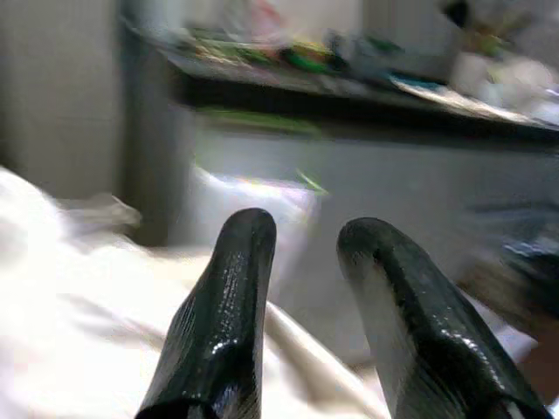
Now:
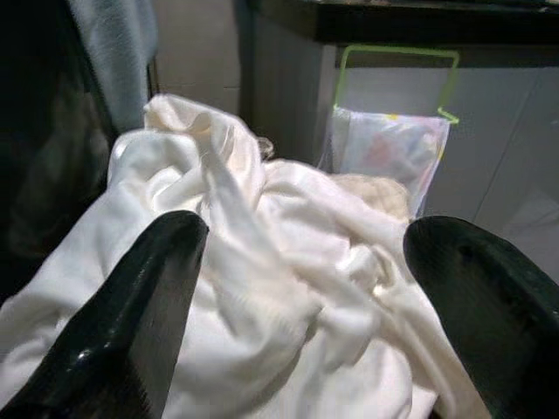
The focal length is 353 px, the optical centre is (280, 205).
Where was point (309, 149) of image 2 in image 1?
[174, 211]
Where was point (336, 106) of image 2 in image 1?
[198, 167]
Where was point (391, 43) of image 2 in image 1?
[255, 115]
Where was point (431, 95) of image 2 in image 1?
[295, 164]
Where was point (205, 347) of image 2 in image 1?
out of view
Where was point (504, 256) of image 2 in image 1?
on the gripper
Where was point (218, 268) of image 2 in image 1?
out of view
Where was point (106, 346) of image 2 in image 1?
on the gripper
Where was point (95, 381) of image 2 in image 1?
on the gripper
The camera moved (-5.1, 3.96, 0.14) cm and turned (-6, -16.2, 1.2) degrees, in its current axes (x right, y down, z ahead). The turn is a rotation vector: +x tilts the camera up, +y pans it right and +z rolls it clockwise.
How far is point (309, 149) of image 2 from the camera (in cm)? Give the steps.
In image 1: (174, 211)
Lens distortion: small
Without the rotation = (174, 211) rotated by (6, 16.2, -1.2) degrees = (276, 175)
Shift in x = 276 - 309 = -33 px
Pixels from centre = 276 - 280 = -4 px
Depth = (focal length * move right - pixels from centre * move ahead) / shift = (353 * (-5.1) - (-4) * 0.14) / (-33) = (-1800.3 - (-0.56)) / (-33) = -1799.74 / (-33) = 54.5 cm
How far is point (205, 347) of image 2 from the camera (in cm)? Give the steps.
In image 1: out of view, so can't triangulate
Depth: about 15.6 cm
